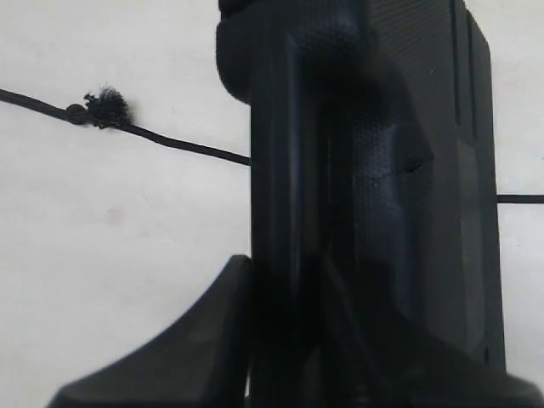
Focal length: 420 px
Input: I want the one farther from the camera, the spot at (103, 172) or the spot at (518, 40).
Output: The spot at (103, 172).
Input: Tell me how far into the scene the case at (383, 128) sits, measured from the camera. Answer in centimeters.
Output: 13.4cm.
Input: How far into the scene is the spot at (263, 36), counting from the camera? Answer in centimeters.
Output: 11.6cm.
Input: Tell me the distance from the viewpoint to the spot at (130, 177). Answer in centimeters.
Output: 37.5cm.
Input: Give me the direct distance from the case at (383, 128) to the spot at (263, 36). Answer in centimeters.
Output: 4.8cm.
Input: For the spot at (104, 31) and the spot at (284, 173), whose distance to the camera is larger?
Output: The spot at (104, 31).
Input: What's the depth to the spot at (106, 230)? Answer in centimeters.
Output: 37.6cm.
